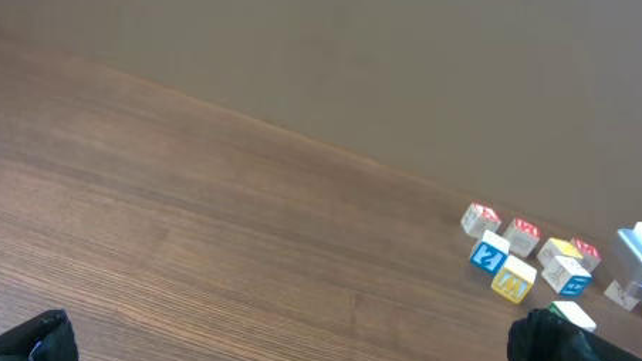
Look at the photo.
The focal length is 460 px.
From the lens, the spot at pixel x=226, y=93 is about 61.0 cm away.
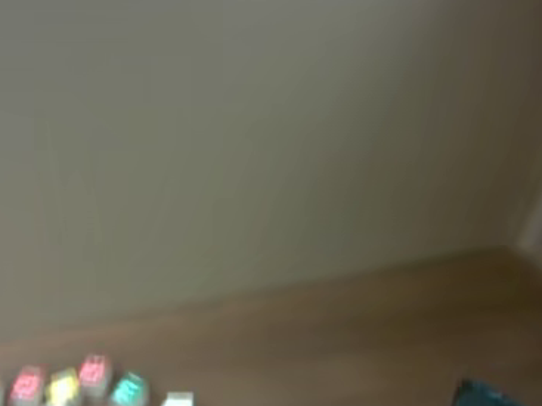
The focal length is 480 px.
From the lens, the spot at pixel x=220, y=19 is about 49.7 cm away.
